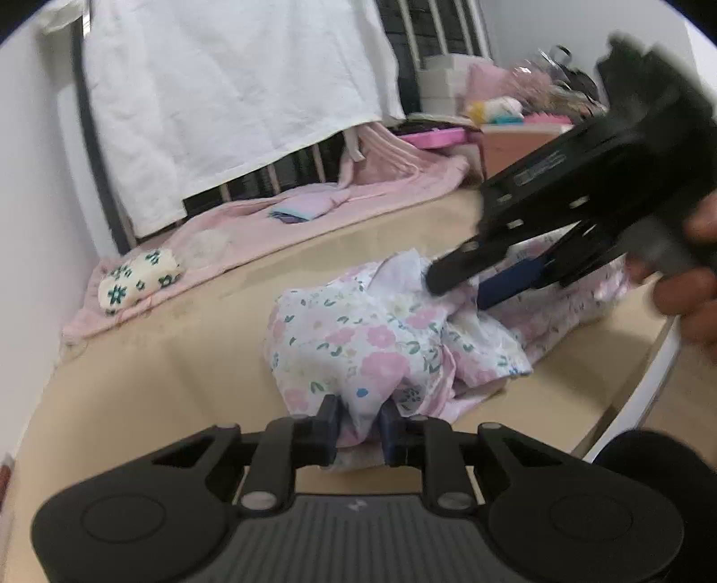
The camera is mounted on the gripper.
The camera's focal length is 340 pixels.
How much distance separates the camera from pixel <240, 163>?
About 67.1 centimeters
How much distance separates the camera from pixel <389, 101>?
About 73.3 centimeters
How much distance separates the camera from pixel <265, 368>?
About 25.1 centimeters
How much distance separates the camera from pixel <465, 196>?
About 61.3 centimeters
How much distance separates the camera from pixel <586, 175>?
About 12.2 centimeters
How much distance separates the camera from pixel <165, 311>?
About 41.5 centimeters
